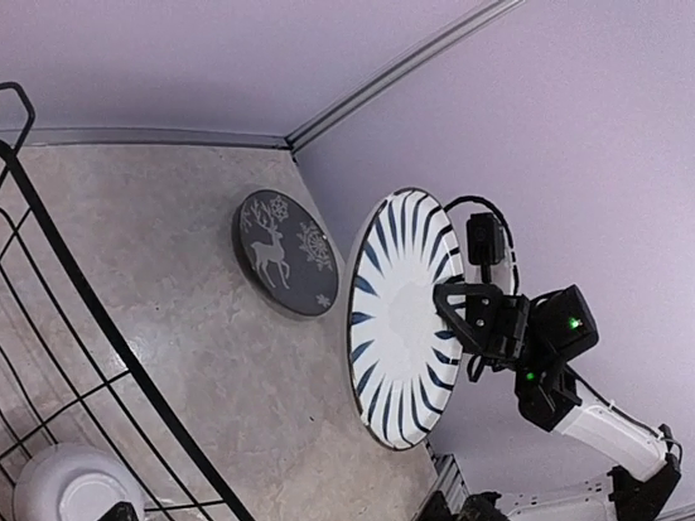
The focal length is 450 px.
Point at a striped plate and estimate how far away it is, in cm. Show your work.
Position in the image: (405, 350)
Endpoints: (402, 448), (406, 190)
Apparent size = sqrt((406 - 402)**2 + (448 - 190)**2) = 258 px
Real size ~ 19.4 cm
Distance from the camera = focal length * real size / apparent size = 450 * 19.4 / 258 = 33.8 cm
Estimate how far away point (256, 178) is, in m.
0.720
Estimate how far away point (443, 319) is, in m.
0.383
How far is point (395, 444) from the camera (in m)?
0.312
